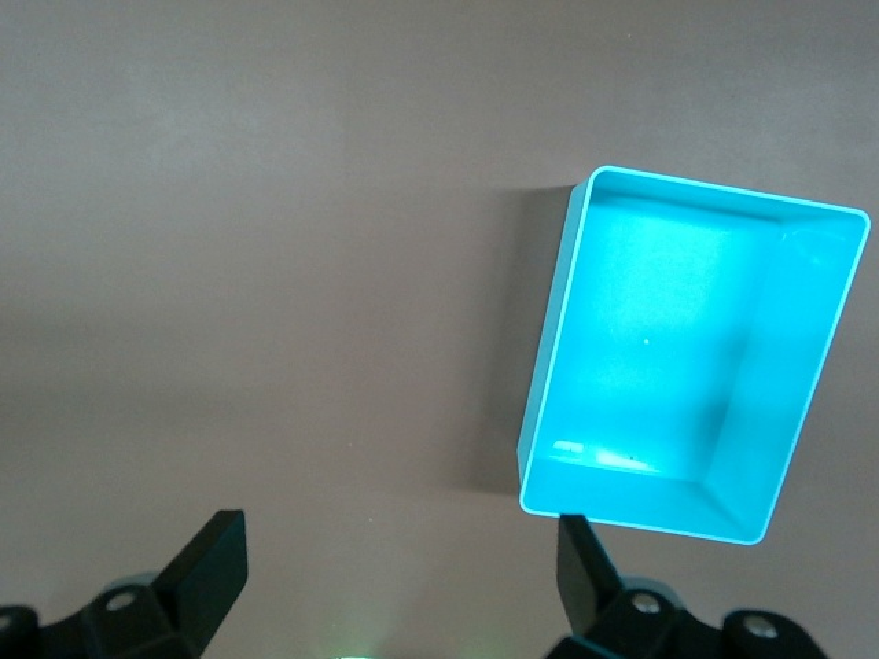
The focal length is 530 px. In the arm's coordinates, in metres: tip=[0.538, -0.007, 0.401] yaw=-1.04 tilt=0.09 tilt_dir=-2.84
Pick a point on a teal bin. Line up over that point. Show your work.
Teal bin: at (548, 350)
Where the gripper would land: (436, 311)
Error right in the image ≈ 0.100 m
Error up in the image ≈ -0.019 m
Image right, in the arm's axes = (cos(yaw), sin(yaw)) = (cos(-1.04), sin(-1.04)) = (0.506, -0.862)
Image up, in the arm's axes = (-sin(yaw), cos(yaw)) = (0.862, 0.506)
Move = error right × image right + error up × image up = 0.100 × (0.506, -0.862) + (-0.019) × (0.862, 0.506) = (0.034, -0.096) m
Goal = tip + move = (0.538, -0.007) + (0.034, -0.096) = (0.572, -0.103) m
Distance to move = √(0.034² + (-0.096)²) = 0.102 m
Already lined up (within 0.02 m)? 0.102 ≥ 0.02, so no
